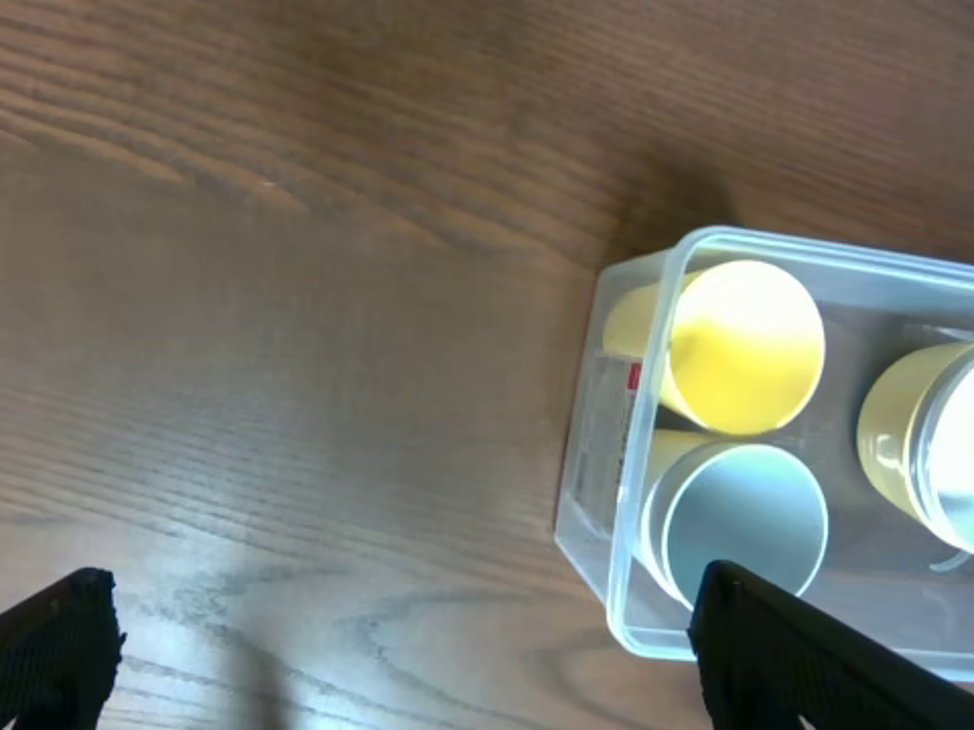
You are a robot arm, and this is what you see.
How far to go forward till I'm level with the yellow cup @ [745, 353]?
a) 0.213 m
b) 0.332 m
a) 0.213 m
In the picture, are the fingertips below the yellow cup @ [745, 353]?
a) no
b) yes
b) yes
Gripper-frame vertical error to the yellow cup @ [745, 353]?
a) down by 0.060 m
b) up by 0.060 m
a) down by 0.060 m
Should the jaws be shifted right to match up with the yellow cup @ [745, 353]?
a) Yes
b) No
a) Yes
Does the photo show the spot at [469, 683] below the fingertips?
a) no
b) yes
b) yes
